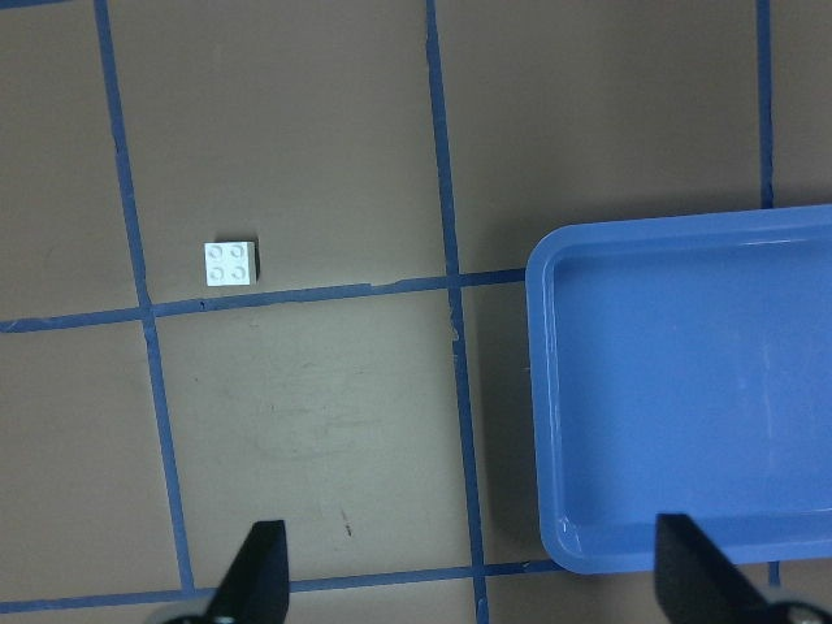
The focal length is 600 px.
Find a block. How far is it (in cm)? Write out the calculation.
Pixel: (229, 260)
Endpoints: (206, 263), (254, 263)
Size in pixels = 254 - 206 = 48 px
Actual size ≈ 3.5 cm
Distance = focal length * actual size / size in pixels = 600 * 3.5 / 48 = 43.8 cm
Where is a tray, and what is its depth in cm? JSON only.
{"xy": [680, 330], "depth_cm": 46.3}
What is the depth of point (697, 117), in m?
0.446
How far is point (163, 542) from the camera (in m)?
0.496
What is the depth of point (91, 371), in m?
0.479
